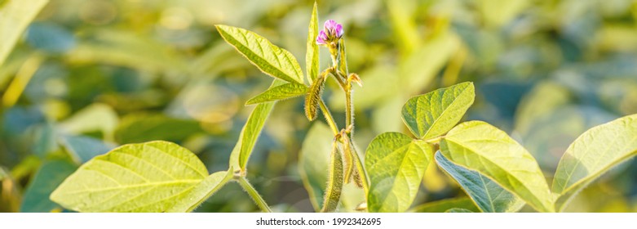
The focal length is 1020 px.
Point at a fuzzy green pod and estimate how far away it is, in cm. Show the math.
Pixel: (333, 181)
Endpoints: (329, 212), (335, 142)
Span in the image = √((335 - 329)² + (212 - 142)²) = 70 px
Physical span ≈ 3.6 cm
Distance from the camera = focal length · physical span / span in the image = 1020 · 3.6 / 70 = 52.5 cm
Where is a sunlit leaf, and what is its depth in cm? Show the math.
Pixel: (137, 180)
Endpoints: (52, 193), (222, 173)
Span in the image = √((222 - 52)² + (193 - 173)²) = 171 px
Physical span ≈ 9.4 cm
Distance from the camera = focal length · physical span / span in the image = 1020 · 9.4 / 171 = 56.1 cm
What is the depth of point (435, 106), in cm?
51.6
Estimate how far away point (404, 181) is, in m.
0.486
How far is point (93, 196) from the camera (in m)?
0.565
